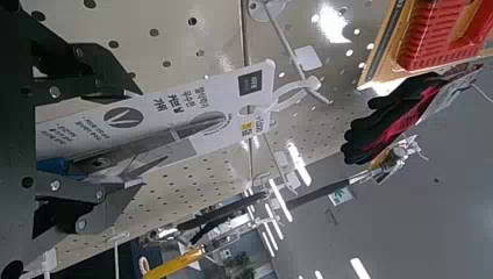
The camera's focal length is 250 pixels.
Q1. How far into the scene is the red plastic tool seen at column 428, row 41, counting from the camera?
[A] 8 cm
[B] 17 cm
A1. B

